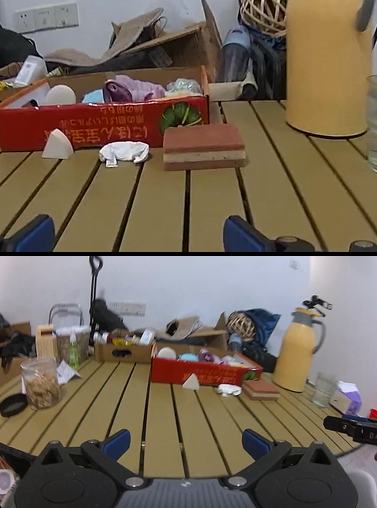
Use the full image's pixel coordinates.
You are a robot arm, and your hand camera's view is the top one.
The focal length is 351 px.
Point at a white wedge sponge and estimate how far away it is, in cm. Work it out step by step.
Position in the image: (56, 150)
Edges: (57, 159), (59, 130)
Size in pixels = √((59 − 57)² + (159 − 130)²) = 29 px
True size ≈ 4.1 cm
Distance = focal length × true size / size in pixels = 351 × 4.1 / 29 = 49.6 cm
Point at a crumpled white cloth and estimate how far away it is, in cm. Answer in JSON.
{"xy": [123, 152], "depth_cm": 46.3}
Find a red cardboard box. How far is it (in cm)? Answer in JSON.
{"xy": [92, 130], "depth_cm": 48.8}
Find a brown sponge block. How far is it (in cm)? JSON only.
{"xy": [203, 148], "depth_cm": 40.2}
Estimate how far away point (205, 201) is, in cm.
34.6
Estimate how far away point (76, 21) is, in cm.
121.2
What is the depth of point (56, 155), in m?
0.48
